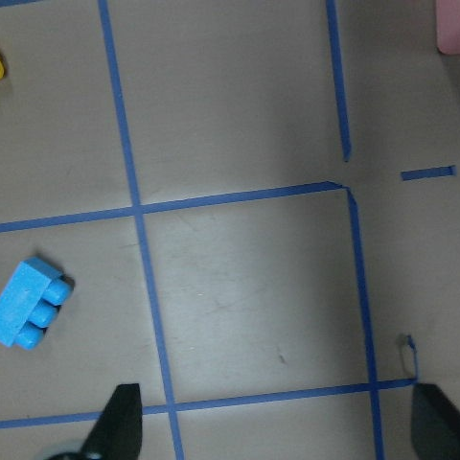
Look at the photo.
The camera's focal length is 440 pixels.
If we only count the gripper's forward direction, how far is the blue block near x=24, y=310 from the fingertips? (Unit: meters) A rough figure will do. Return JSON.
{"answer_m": 0.32}
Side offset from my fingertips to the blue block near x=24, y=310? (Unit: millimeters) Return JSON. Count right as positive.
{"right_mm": -256}
